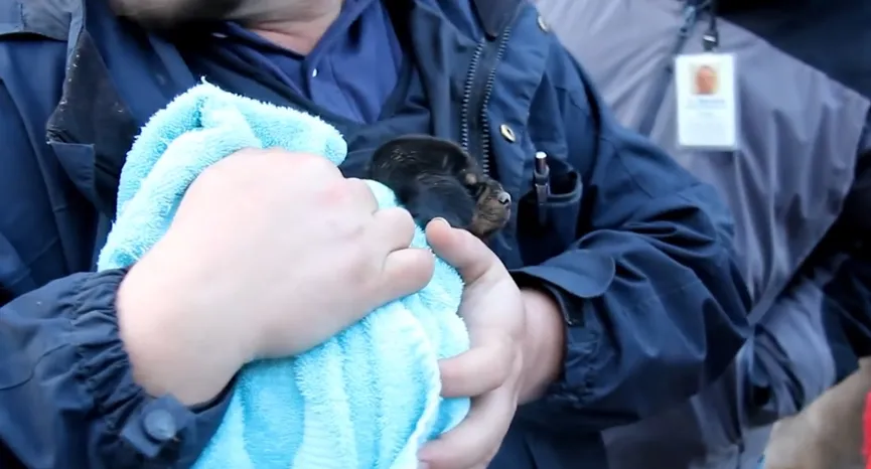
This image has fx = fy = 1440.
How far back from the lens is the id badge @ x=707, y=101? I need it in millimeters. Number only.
1269
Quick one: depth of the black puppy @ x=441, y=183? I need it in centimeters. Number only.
79.0
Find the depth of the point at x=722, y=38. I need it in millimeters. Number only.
1326
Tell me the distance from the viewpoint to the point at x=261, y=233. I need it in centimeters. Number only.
68.4
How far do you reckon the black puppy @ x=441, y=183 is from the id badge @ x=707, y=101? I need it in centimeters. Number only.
54.2
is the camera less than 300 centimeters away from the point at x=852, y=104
Yes.
